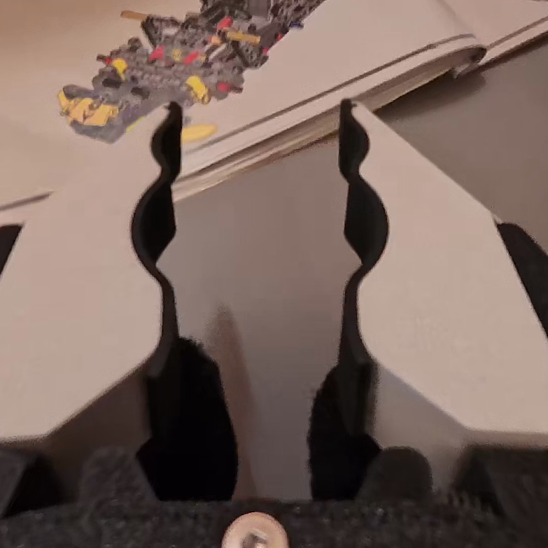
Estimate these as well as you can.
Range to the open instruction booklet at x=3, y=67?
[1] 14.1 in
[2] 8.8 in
2
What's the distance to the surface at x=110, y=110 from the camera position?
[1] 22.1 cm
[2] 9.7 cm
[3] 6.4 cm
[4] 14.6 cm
1
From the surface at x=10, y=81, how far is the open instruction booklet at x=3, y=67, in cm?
0.9 cm
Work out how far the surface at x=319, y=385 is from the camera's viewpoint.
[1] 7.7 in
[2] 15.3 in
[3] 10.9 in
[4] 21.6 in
1
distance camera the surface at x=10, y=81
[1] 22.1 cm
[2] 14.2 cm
1
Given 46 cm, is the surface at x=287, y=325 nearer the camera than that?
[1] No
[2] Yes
2
